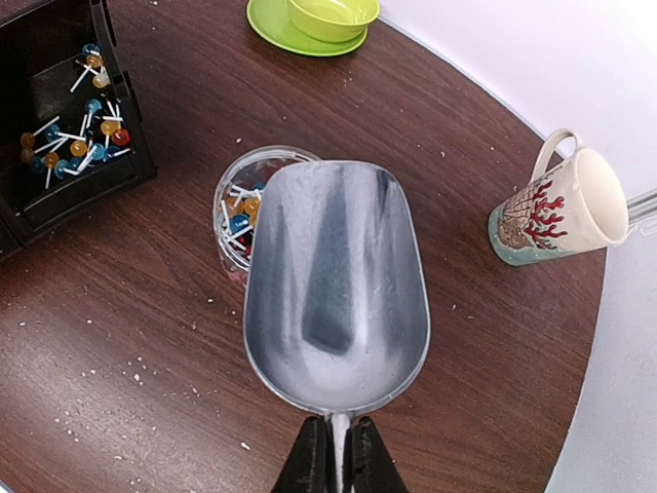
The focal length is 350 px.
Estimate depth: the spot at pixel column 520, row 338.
Around 13.6 in.
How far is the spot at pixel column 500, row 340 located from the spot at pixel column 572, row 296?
My estimate is 5.9 in.
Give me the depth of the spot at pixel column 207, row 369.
10.1 in.
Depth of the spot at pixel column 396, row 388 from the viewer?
Roughly 3.7 in from the viewpoint.
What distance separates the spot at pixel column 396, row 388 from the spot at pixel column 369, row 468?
It comes to 1.3 in.
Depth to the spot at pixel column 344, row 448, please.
Close to 3.0 in.
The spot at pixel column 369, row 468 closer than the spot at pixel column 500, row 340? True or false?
True.
